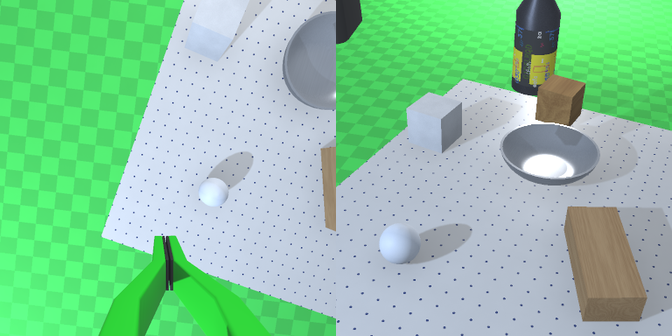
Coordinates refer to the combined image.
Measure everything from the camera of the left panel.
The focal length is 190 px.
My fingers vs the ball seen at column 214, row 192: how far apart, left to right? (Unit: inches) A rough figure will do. About 3 in to the right, I think.
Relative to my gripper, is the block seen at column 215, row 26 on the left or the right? right
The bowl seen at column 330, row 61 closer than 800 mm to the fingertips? Yes
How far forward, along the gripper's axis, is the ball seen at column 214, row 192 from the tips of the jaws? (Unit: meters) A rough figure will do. Roughly 0.12 m ahead of the tips.
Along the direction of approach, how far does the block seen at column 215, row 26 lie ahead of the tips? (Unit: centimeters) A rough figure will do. The block seen at column 215, row 26: 11 cm.
